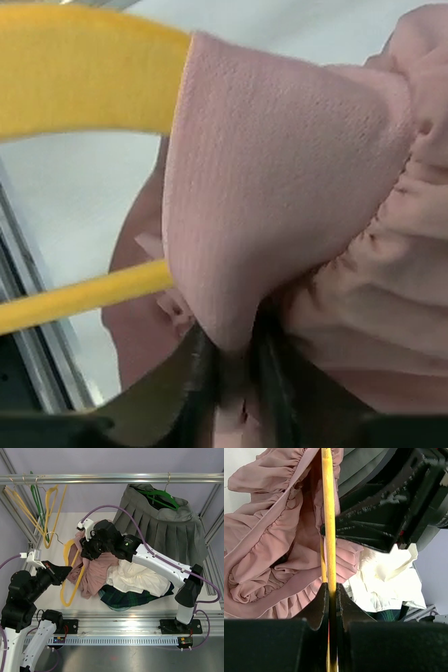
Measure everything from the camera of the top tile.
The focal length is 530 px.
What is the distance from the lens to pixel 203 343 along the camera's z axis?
11.6cm

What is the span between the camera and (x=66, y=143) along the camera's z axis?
19.72 inches

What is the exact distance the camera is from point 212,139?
96 millimetres

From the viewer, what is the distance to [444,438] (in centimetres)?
3.2

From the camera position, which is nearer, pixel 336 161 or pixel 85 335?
pixel 336 161

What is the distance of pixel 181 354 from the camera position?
0.109 metres

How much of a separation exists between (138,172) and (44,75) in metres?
0.388

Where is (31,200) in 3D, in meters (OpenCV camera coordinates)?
(-0.177, -0.021, 0.495)

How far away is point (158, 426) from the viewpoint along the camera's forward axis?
71 mm

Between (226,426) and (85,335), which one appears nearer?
(226,426)

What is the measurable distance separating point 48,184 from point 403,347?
0.428m

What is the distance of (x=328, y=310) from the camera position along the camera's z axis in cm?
12.0

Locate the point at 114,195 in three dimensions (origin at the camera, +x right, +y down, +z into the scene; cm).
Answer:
(-9.8, -2.5, 47.7)

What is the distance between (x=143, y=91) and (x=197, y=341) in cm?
5.5

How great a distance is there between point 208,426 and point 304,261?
0.132ft

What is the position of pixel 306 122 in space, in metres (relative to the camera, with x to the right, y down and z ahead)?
(0.015, -0.018, 0.096)

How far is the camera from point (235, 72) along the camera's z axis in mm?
93

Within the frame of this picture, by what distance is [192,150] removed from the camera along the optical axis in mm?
97

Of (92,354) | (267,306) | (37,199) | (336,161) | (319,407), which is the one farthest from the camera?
(37,199)

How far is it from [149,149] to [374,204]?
1.286ft

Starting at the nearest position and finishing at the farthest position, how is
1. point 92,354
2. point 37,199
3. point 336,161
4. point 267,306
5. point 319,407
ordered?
point 319,407 → point 336,161 → point 267,306 → point 92,354 → point 37,199

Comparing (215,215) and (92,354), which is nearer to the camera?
(215,215)

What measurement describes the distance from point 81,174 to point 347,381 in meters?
0.398
